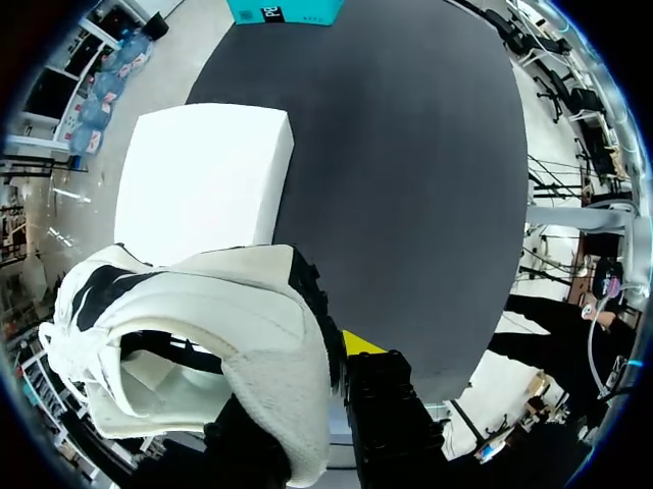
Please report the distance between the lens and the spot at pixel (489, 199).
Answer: 0.420 m
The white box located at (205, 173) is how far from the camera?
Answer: 0.259 m
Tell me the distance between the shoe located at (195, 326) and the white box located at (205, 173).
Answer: 0.268 m
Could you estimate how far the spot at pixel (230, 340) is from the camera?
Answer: 0.064 m
